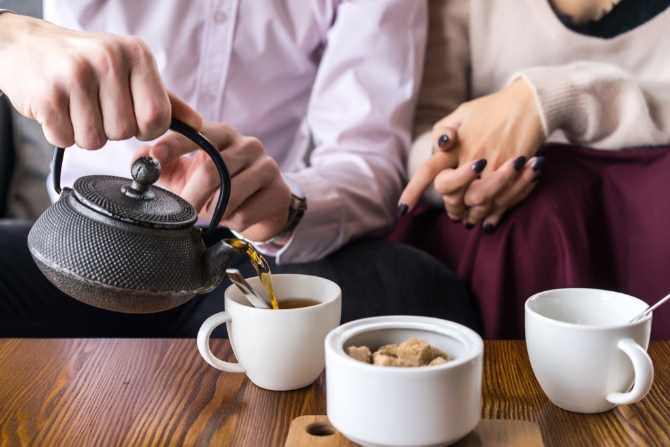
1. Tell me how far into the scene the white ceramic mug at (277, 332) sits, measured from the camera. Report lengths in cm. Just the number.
79.4
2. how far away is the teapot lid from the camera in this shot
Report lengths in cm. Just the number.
78.5
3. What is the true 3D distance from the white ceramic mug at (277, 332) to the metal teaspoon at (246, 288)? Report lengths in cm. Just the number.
4.2
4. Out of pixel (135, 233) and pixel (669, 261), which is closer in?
pixel (135, 233)
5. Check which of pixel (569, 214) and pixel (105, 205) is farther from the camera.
pixel (569, 214)
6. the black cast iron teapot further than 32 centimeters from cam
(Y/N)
Y
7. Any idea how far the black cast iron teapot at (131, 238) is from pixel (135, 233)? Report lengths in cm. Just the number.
0.5
